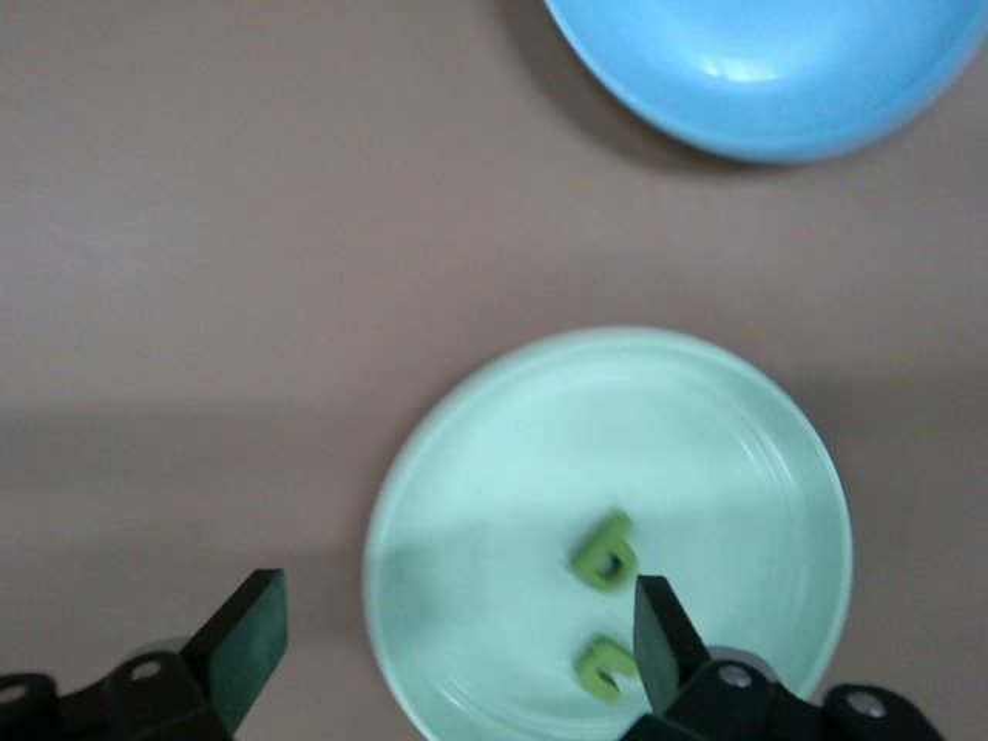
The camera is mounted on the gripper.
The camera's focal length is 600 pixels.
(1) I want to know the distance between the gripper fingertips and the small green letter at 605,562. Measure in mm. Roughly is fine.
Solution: 103
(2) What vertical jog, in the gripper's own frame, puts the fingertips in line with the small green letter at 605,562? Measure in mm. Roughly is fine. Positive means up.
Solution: -23
